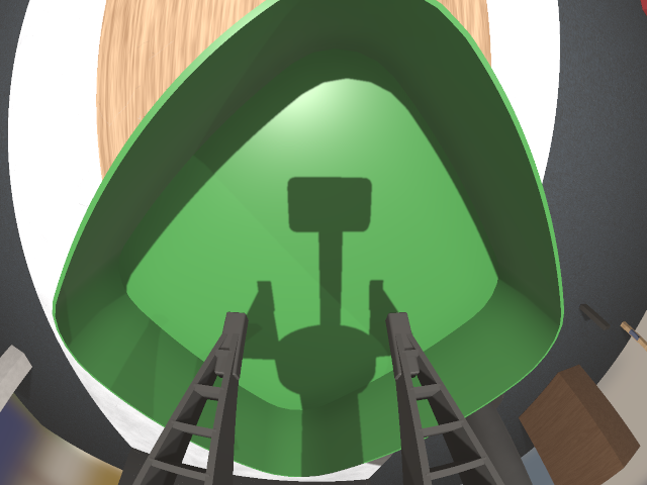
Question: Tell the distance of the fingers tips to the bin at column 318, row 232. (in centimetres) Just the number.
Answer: 6.5

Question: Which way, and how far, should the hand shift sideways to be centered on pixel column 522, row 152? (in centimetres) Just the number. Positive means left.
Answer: -8.1

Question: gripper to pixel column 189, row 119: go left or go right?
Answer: left

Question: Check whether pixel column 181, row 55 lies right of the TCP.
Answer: no

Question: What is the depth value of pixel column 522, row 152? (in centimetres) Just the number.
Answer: 7.9

